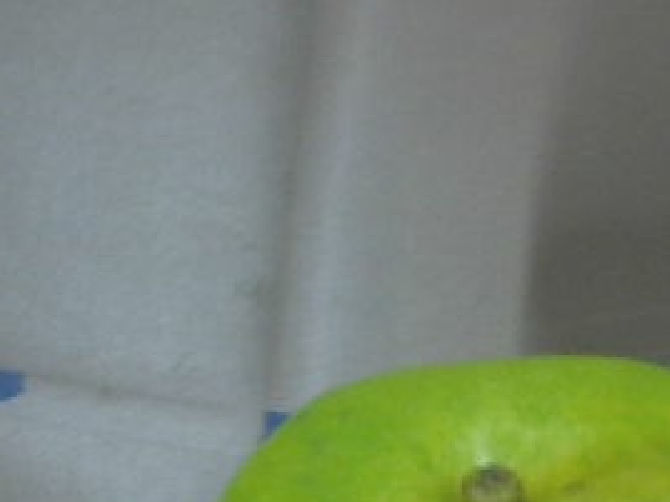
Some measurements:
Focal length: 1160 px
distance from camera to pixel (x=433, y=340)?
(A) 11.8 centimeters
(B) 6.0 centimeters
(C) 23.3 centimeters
(C)
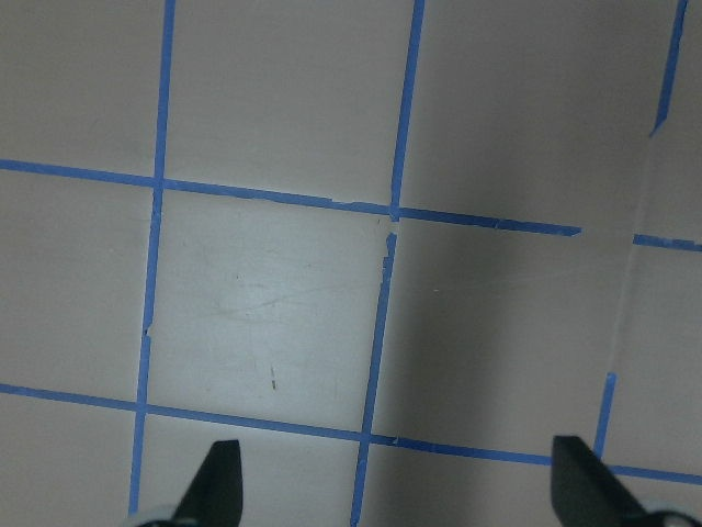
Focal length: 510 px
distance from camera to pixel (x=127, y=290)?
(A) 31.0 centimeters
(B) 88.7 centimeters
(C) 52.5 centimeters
(C)
